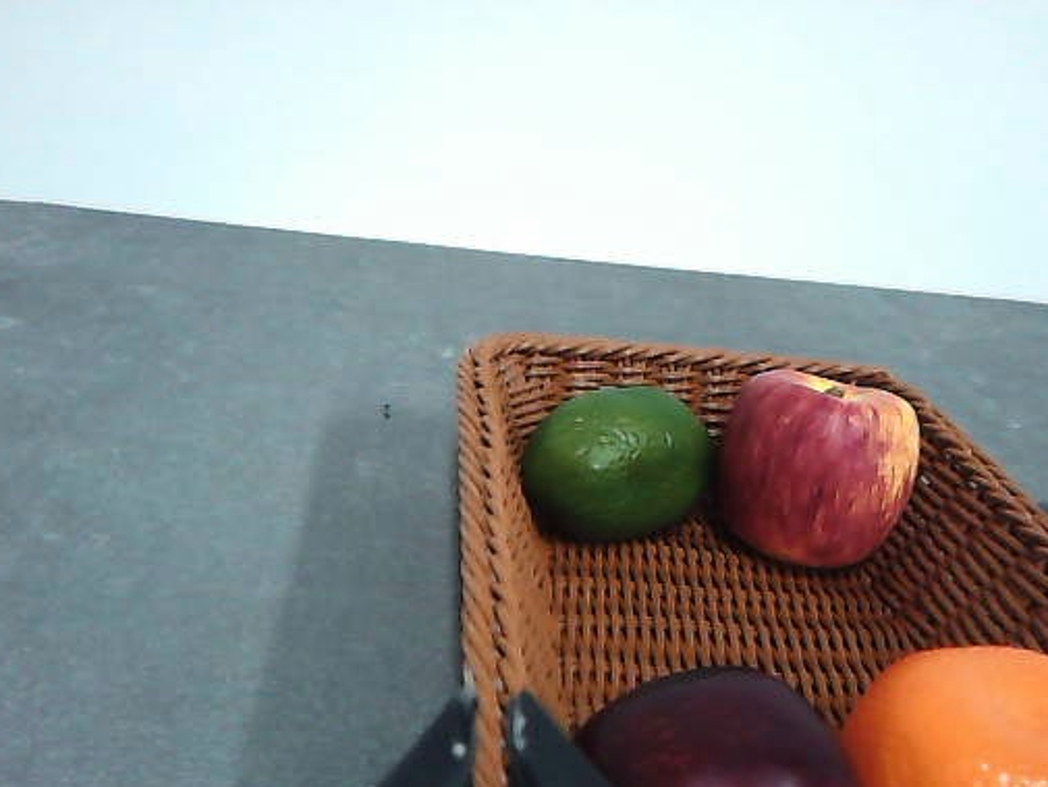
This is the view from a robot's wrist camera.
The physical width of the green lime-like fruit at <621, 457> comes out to 7 cm.
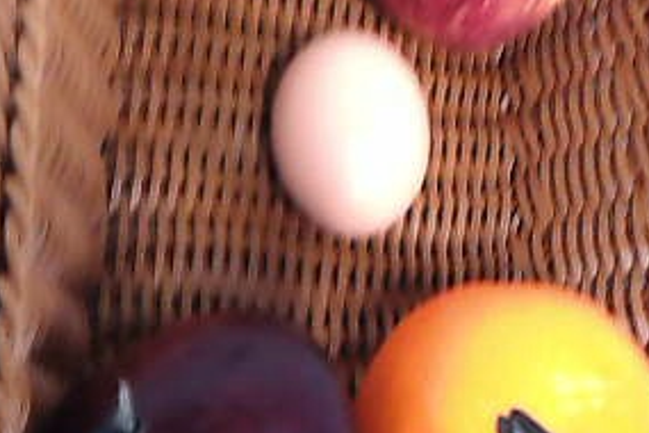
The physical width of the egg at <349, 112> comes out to 4 cm.
